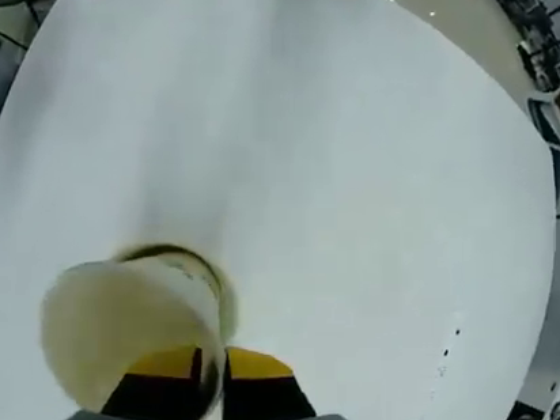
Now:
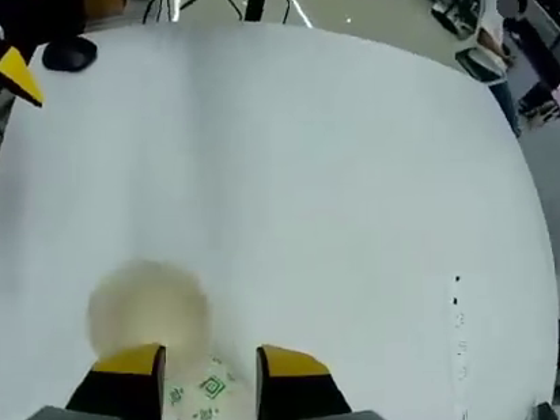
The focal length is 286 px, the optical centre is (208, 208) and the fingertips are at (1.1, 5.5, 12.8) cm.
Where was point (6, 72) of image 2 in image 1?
out of view
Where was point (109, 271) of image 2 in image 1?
[118, 204]
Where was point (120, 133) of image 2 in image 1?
[177, 51]
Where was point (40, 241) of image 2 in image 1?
[53, 149]
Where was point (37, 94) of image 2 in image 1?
out of view
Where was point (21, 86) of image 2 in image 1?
out of view
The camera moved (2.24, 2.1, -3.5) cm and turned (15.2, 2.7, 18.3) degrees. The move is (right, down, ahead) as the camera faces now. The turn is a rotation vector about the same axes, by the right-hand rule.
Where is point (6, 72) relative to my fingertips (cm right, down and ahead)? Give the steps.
Same point in image 1: out of view, so can't triangulate
Estimated depth ≈ 15.3 cm
Right of the camera ≈ -14.9 cm
Down from the camera ≈ -10.0 cm
Offset = (right, down, depth) - fingertips = (-14.9, -10.0, 15.3) - (1.1, 5.5, 12.8) = (-16.0, -15.5, 2.5) cm
Would the fingertips close on that exact spot? no
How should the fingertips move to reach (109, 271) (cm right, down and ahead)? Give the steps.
Same point in image 1: (118, 204)
Lens distortion: too large to triangulate
Estimated depth ≈ 26.4 cm
Right of the camera ≈ -9.7 cm
Down from the camera ≈ 6.1 cm
Offset = (right, down, depth) - fingertips = (-9.7, 6.1, 26.4) - (1.1, 5.5, 12.8) = (-10.8, 0.6, 13.6) cm
Would the fingertips close on that exact spot? no
